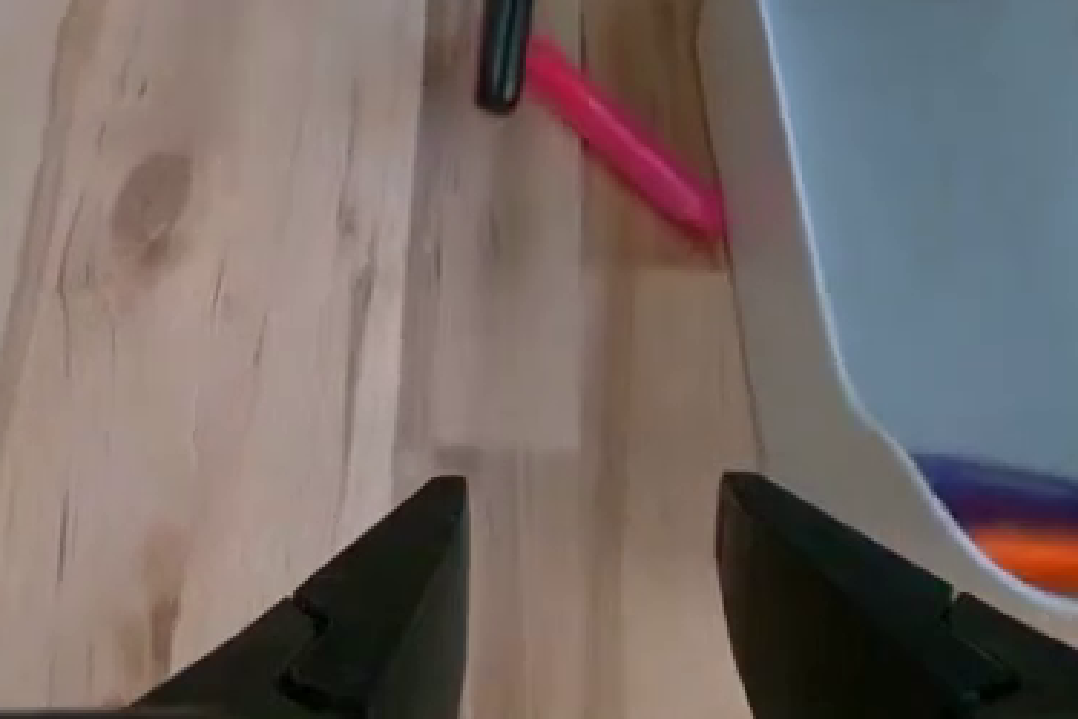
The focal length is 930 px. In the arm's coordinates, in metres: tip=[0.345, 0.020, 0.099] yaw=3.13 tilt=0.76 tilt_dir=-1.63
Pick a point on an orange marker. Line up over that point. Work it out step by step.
Orange marker: at (1070, 562)
Where the gripper would land: (540, 621)
Error right in the picture: about 0.119 m
Error up in the picture: about 0.013 m
Picture right, in the arm's axes = (cos(yaw), sin(yaw)) = (cos(3.13), sin(3.13)) = (-1.000, 0.012)
Picture up, in the arm's axes = (-sin(yaw), cos(yaw)) = (-0.012, -1.000)
Move = error right * picture right + error up * picture up = 0.119 * (-1.000, 0.012) + 0.013 * (-0.012, -1.000) = (-0.119, -0.012) m
New position = tip + move = (0.345, 0.020) + (-0.119, -0.012) = (0.226, 0.008) m
Distance to move = sqrt((-0.119)^2 + (-0.012)^2) = 0.120 m
Already lined up (within 0.02 m)? 0.120 >= 0.02, so no
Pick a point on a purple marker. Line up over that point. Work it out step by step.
Purple marker: at (1059, 496)
Where the gripper would land: (540, 621)
Error right in the picture: about 0.124 m
Error up in the picture: about 0.029 m
Picture right, in the arm's axes = (cos(yaw), sin(yaw)) = (cos(3.13), sin(3.13)) = (-1.000, 0.012)
Picture up, in the arm's axes = (-sin(yaw), cos(yaw)) = (-0.012, -1.000)
Move = error right * picture right + error up * picture up = 0.124 * (-1.000, 0.012) + 0.029 * (-0.012, -1.000) = (-0.124, -0.028) m
New position = tip + move = (0.345, 0.020) + (-0.124, -0.028) = (0.221, -0.008) m
Distance to move = sqrt((-0.124)^2 + (-0.028)^2) = 0.127 m
Already lined up (within 0.02 m)? 0.127 >= 0.02, so no
